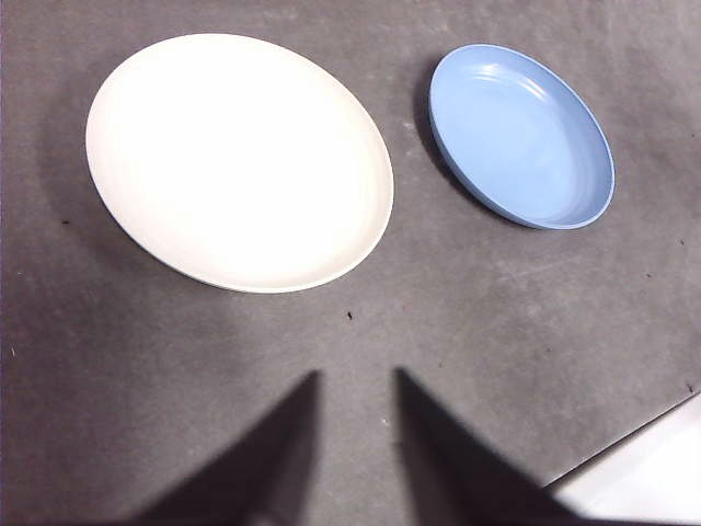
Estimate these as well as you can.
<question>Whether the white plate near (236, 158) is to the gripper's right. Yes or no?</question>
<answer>no</answer>
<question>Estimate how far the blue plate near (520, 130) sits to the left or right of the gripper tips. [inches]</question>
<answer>6.2in to the right</answer>
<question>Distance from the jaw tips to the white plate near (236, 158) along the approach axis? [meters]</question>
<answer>~0.252m</answer>
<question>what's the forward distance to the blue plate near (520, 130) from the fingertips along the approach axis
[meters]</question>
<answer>~0.399m</answer>
